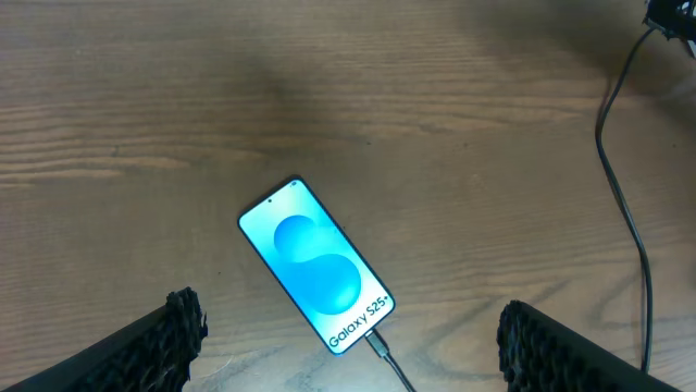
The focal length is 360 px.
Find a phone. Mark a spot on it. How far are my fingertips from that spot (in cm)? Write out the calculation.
Where the fingertips would meet: pixel (347, 321), depth ≈ 9.5 cm
Phone: pixel (339, 294), depth ≈ 32.2 cm
Forward = object depth − fingertip depth = 32.2 − 9.5 = 22.7 cm
Right of the fingertips ≈ -0.9 cm
Down from the fingertips ≈ 5.5 cm
Total distance = √(forward² + right² + down²) = √(22.7² + (-0.9)² + 5.5²) = 23.4 cm
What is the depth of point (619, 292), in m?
0.38
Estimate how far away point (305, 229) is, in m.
0.33
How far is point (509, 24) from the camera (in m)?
0.44
